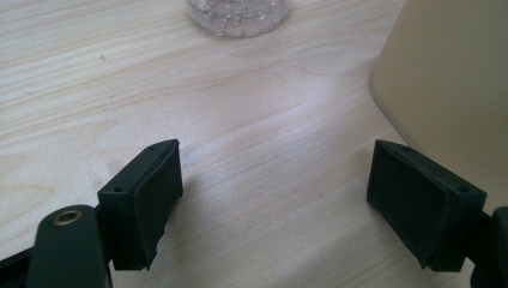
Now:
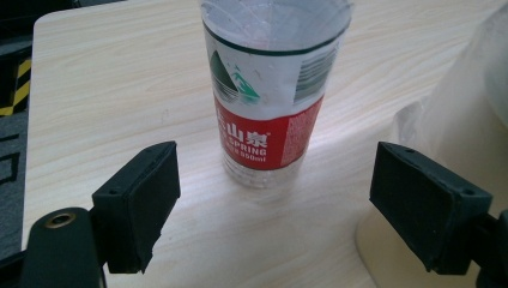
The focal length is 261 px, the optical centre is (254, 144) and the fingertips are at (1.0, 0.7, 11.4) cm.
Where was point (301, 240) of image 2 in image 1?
[295, 91]
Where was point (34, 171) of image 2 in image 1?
out of view
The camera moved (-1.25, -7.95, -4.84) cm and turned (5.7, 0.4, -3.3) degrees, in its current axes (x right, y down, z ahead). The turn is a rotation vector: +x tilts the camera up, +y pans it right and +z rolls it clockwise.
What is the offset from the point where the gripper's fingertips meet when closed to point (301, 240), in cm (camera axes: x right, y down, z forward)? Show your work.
In image 1: (295, 91)
Lens distortion: small
With the camera's turn undone = (295, 91) rotated by (-5.7, -0.4, 3.3) degrees = (295, 120)
Disparity in y = 120 - 240 = -120 px
Pixels from centre = 120 - 144 = -24 px
Depth = (focal length * move down - pixels from centre * move ahead) / disparity = (261 * (-7.95) - (-24) * (-4.84)) / (-120) = (-2074.95 - 116.16) / (-120) = -2191.11 / (-120) = 18.3 cm
Right of the camera = (x - centre x) * depth / focal length = (301 - 254) * 18.3 / 261 = 3.3 cm
Down from the camera = (y - centre y) * depth / focal length = (240 - 144) * 18.3 / 261 = 6.7 cm
Offset = (right, down, depth) - fingertips = (3.3, 6.7, 18.3) - (1.0, 0.7, 11.4) = (2.3, 6.0, 6.9) cm
Between the fingers? no
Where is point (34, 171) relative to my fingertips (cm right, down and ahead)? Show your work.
In image 1: out of view, so can't triangulate
Estimated depth ≈ 20.2 cm
Right of the camera ≈ -17.2 cm
Down from the camera ≈ 2.1 cm
Offset = (right, down, depth) - fingertips = (-17.2, 2.1, 20.2) - (1.0, 0.7, 11.4) = (-18.2, 1.4, 8.8) cm
Between the fingers? no
